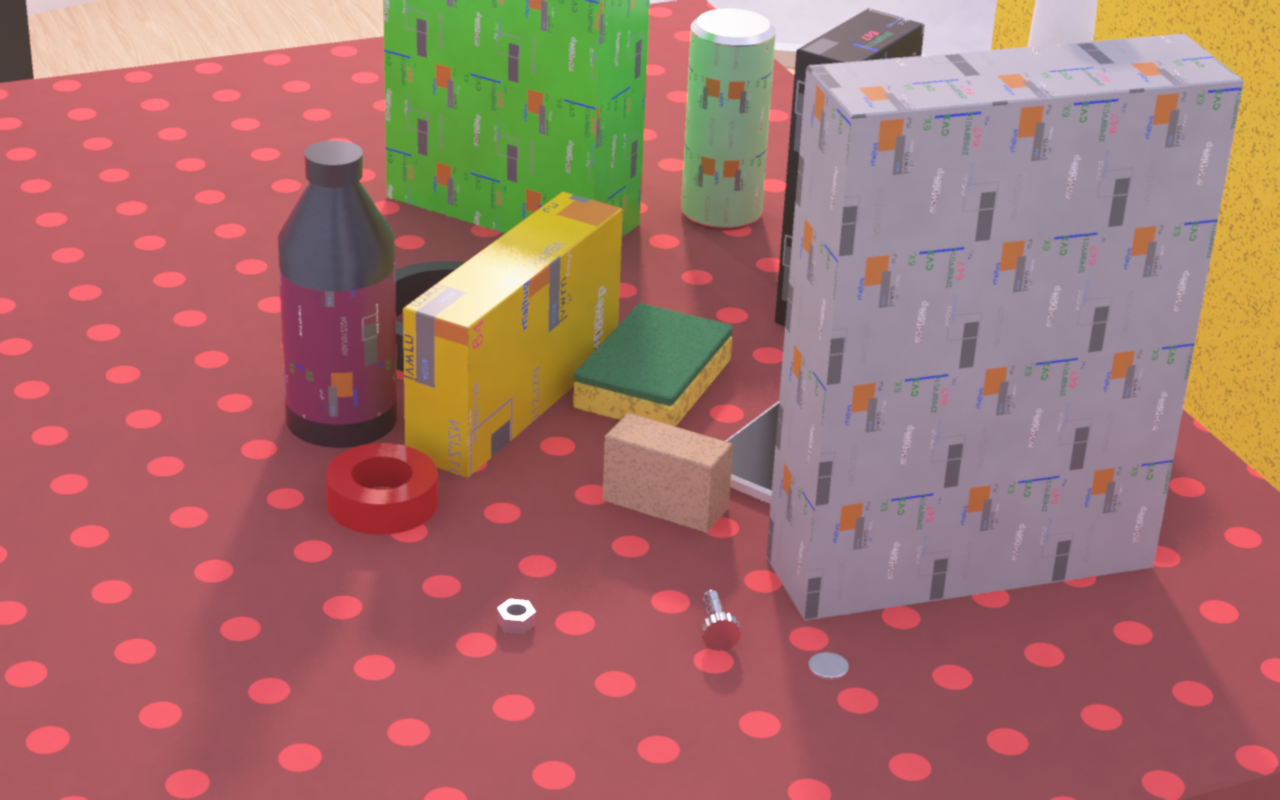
extra depth of the spot at pixel 677,64 over the bolt near 719,625 = 62.1 cm
the coin near 828,666 z distance from camera = 112.5 cm
farther from lens, the spot at pixel 740,353 or the spot at pixel 839,643 = the spot at pixel 740,353
the bottle near 338,305 z distance from camera = 123.2 cm
the spot at pixel 501,338 depth (from camera) = 124.5 cm
camera depth of the spot at pixel 796,213 = 110.0 cm
lens-to-spot at pixel 363,312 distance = 123.9 cm
direct distance the spot at pixel 677,64–the coin near 828,666 = 73.1 cm
